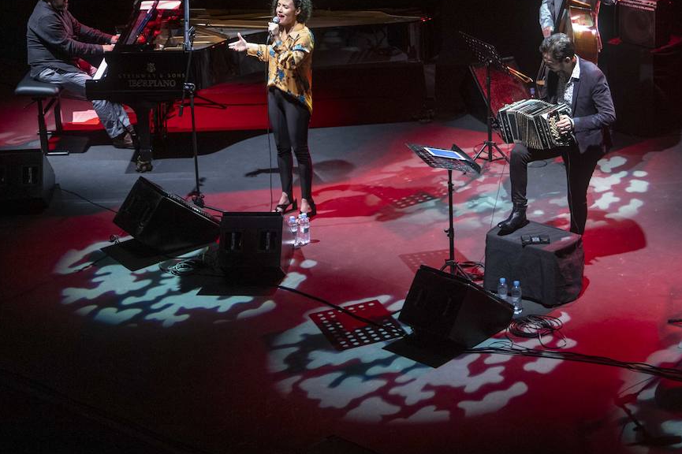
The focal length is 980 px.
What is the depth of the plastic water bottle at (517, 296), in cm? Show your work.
Opposite edges: (515, 280), (518, 316)
Actual size ≈ 22.2 cm
Size in the image = √((518 - 515)² + (316 - 280)²) = 36 px
Distance from the camera = focal length × actual size / size in the image = 980 × 22.2 / 36 = 604.3 cm
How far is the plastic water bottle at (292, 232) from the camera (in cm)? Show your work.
Opposite edges: (291, 213), (294, 247)
Actual size ≈ 25.3 cm
Size in the image = √((294 - 291)² + (247 - 213)²) = 34 px
Distance from the camera = focal length × actual size / size in the image = 980 × 25.3 / 34 = 729.2 cm
